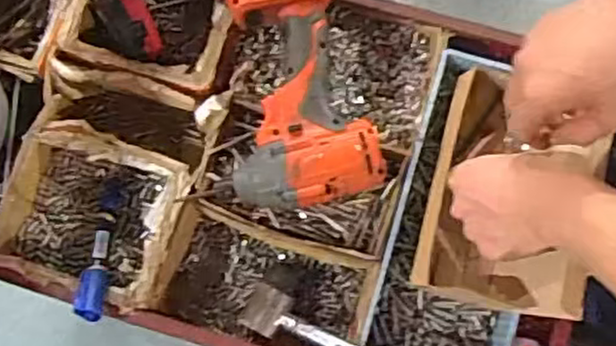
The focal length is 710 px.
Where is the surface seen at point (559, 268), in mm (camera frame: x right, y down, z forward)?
(205, 78, 587)

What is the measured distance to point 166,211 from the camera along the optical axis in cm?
62.1

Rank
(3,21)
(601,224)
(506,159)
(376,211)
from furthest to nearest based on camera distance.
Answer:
1. (3,21)
2. (376,211)
3. (506,159)
4. (601,224)

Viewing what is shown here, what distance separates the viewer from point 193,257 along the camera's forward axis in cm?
66.4

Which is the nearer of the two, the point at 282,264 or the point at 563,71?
the point at 563,71

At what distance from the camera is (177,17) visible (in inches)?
27.96

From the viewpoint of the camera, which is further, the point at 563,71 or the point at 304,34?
the point at 304,34

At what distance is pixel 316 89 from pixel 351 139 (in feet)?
0.179

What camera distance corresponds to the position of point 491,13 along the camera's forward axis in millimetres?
1397

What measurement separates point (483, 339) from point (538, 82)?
0.259m

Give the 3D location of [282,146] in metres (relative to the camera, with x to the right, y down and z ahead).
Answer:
(-0.021, -0.022, 0.586)

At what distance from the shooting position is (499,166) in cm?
56.5

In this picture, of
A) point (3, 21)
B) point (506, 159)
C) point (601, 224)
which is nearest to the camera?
point (601, 224)

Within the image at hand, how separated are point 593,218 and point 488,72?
20.9 cm

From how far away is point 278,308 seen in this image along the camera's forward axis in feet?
2.022

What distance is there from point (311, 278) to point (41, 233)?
0.829 ft

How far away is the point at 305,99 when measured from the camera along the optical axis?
59.8 centimetres

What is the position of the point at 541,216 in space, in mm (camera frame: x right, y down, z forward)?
(174, 33, 534)

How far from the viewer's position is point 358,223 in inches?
25.17

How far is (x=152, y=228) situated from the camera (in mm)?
629

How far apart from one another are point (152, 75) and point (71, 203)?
14.2 cm

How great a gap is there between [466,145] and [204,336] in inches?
11.30

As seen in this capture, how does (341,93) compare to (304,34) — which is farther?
(341,93)
